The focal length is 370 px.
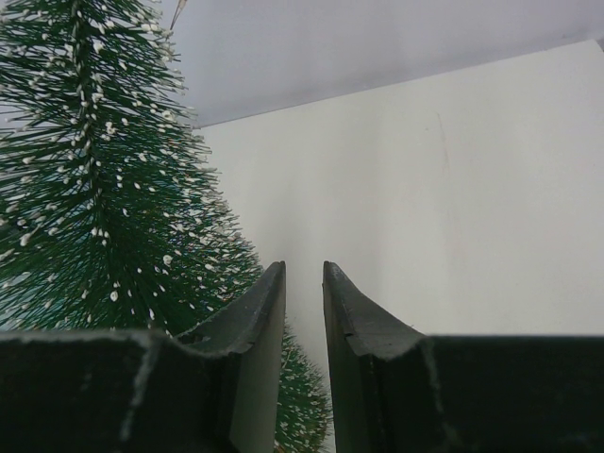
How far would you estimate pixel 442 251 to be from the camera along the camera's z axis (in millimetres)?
407

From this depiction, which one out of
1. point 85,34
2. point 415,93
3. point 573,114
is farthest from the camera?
point 415,93

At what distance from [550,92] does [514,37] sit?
0.363 ft

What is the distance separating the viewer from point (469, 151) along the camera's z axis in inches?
18.53

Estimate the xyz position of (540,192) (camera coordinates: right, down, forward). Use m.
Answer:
(0.262, -0.042, 0.409)

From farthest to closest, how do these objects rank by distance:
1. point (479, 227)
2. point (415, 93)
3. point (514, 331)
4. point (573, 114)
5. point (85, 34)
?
point (415, 93), point (573, 114), point (479, 227), point (514, 331), point (85, 34)

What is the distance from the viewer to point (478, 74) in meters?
0.546

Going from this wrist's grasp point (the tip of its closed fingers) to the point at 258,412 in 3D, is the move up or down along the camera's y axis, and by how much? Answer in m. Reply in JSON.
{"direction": "down", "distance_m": 0.021}

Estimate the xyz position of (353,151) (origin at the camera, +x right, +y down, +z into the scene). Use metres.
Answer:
(0.068, -0.113, 0.536)

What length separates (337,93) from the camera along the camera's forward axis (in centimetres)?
63.0

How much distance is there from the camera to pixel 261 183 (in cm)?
56.0

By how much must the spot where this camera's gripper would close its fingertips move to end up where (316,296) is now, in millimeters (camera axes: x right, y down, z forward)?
(13, 60, 275)

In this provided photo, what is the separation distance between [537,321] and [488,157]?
0.211 meters

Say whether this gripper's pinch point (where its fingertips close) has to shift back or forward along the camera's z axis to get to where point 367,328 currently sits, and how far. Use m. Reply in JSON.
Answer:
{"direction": "back", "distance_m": 0.068}

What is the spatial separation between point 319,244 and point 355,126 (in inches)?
8.29

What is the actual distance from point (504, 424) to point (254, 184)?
54.9 cm

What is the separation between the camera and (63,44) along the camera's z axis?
88mm

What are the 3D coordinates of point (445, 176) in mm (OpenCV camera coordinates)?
(174, -66, 460)

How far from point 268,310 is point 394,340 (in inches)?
1.37

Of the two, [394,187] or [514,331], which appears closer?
[514,331]

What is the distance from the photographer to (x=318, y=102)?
0.630 m

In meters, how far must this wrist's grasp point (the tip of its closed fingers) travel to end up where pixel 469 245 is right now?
0.308

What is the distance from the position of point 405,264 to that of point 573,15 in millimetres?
428

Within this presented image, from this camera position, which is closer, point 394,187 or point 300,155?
point 394,187

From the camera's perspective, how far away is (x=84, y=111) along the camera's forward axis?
95 mm

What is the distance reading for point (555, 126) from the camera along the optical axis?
450mm

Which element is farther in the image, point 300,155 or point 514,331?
point 300,155
